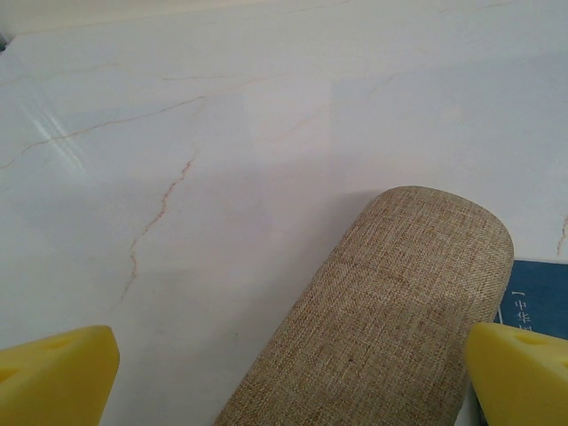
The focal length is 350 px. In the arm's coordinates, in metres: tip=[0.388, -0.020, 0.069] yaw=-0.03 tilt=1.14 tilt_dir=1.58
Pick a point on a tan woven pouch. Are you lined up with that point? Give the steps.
Tan woven pouch: pixel (366, 351)
Going straight down, the gripper lands at: (295, 366)
Error right in the image ≈ 0.023 m
Error up in the image ≈ 0.005 m
Image right, in the arm's axes = (cos(yaw), sin(yaw)) = (cos(-0.03), sin(-0.03)) = (1.000, -0.030)
Image up, in the arm's axes = (-sin(yaw), cos(yaw)) = (0.030, 1.000)
Move = error right · image right + error up · image up = 0.023 · (1.000, -0.030) + 0.005 · (0.030, 1.000) = (0.023, 0.004) m
Goal = tip + move = (0.388, -0.020) + (0.023, 0.004) = (0.411, -0.016) m
Length of the move = √(0.023² + 0.004²) = 0.023 m
Lined up (within 0.02 m)? 0.023 ≥ 0.02, so no
